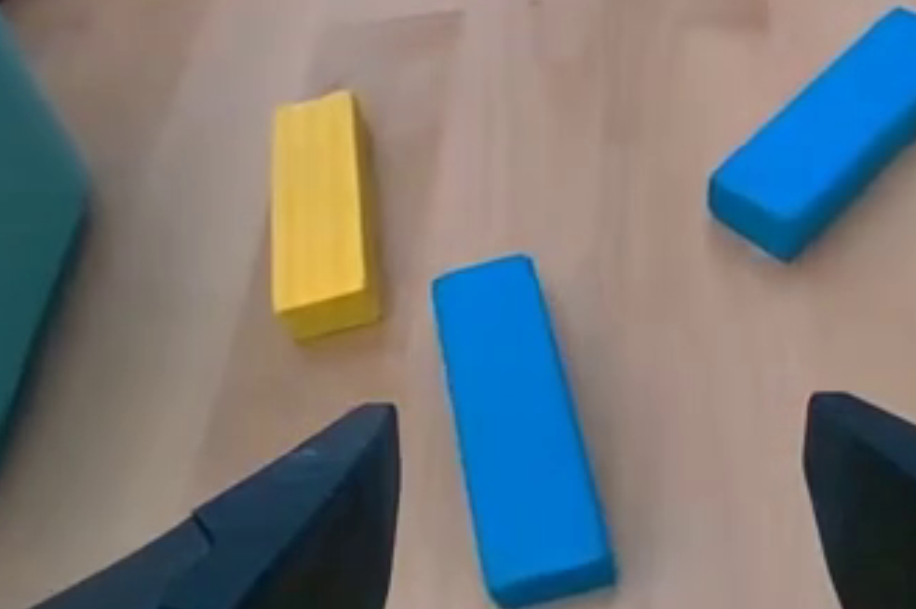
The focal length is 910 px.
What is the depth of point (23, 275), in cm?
22.8
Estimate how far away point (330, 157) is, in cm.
24.1
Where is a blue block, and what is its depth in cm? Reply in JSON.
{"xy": [808, 163], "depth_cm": 20.9}
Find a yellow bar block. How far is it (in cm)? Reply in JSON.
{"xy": [322, 196], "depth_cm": 23.3}
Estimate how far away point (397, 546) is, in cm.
19.1
